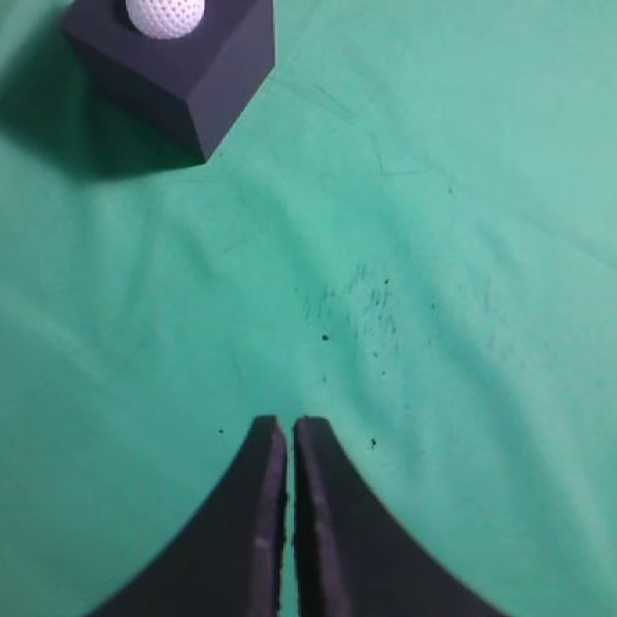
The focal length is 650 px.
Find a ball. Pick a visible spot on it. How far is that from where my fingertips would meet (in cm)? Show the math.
Where the fingertips would meet: pixel (284, 411), depth: about 12.1 cm
Ball: pixel (166, 7), depth: about 32.7 cm
Forward = object depth - fingertip depth = 32.7 - 12.1 = 20.6 cm
Right of the fingertips: about -6.1 cm
Down from the fingertips: about -16.0 cm
Total distance = sqrt(forward^2 + right^2 + down^2) = sqrt(20.6^2 + (-6.1)^2 + (-16.0)^2) = 26.8 cm
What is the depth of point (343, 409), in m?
0.37
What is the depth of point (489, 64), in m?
0.43
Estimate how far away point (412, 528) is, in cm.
35.6
